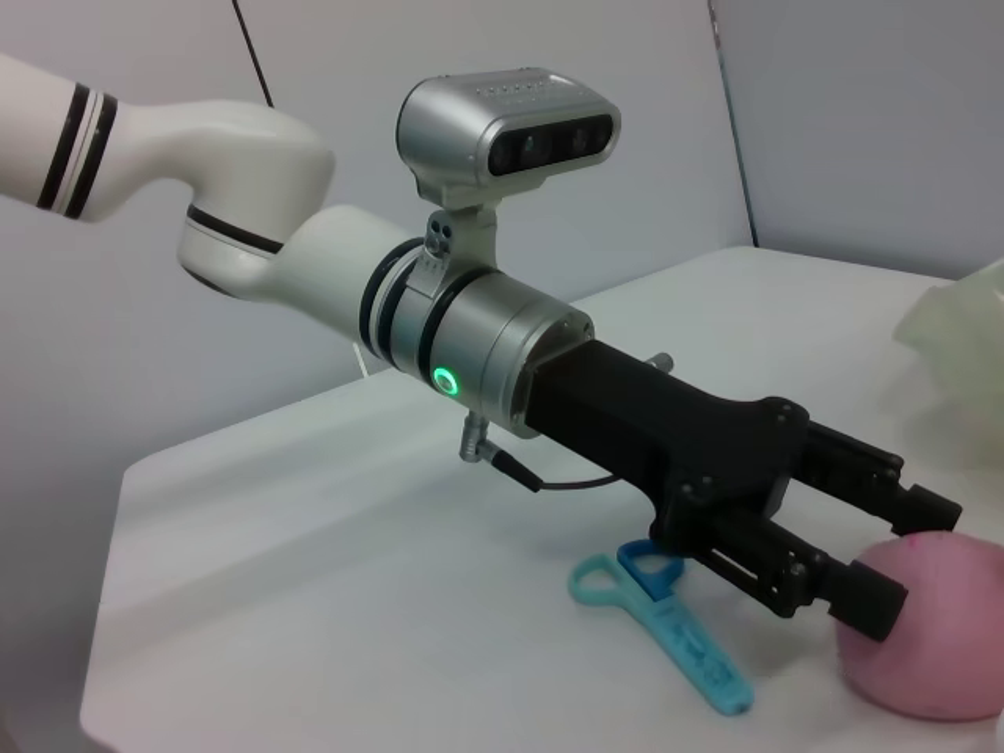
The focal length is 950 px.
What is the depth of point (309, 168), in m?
0.43
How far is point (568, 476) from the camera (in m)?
0.54
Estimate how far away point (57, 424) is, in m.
0.80
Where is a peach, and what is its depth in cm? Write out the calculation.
Position in the image: (940, 643)
Edges: (920, 534), (920, 719)
Size in the image = 719 - 534 = 185 px
Real size ≈ 5.7 cm
Depth = focal length * real size / size in the image = 950 * 5.7 / 185 = 29.3 cm
